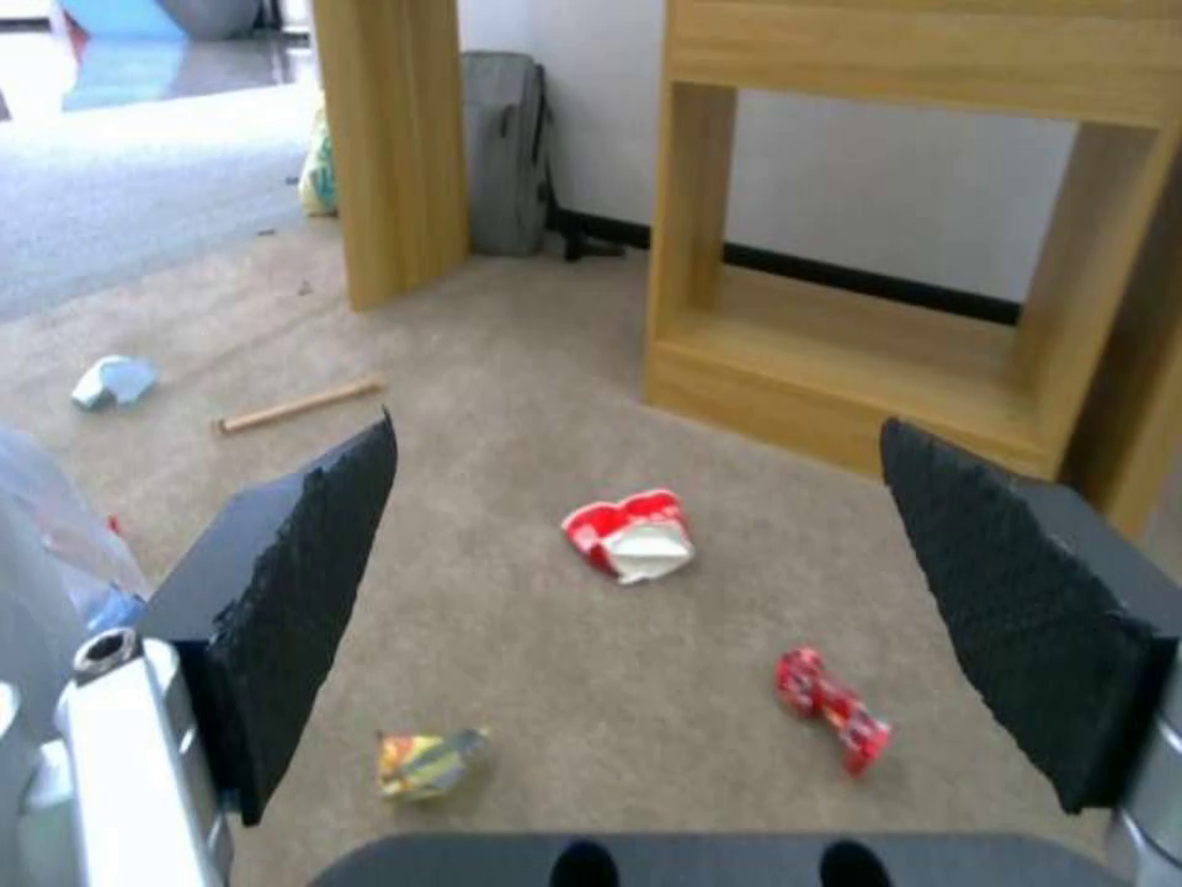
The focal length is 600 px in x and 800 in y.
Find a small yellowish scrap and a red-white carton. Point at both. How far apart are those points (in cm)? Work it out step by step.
Small yellowish scrap: at (426, 758), depth ≈ 50.1 cm
Red-white carton: at (628, 537), depth ≈ 70.4 cm
Gap in the image plane ≈ 21.6 cm
Depth gap = 70.4 − 50.1 = 20.3 cm
Straight-line distance = √(gap in the image plane² + depth gap²) = √(21.6² + 20.3²) = 29.6 cm
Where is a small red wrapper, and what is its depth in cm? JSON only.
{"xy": [832, 708], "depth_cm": 55.1}
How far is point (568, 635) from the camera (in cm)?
65.6
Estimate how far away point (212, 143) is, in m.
2.56
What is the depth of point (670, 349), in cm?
96.7
